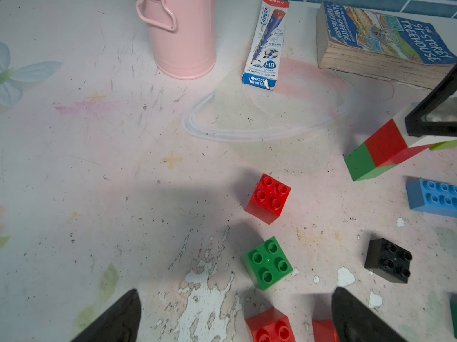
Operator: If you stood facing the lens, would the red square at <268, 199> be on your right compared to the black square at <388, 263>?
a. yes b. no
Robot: a
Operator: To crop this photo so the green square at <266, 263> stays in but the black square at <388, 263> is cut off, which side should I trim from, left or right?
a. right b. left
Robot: a
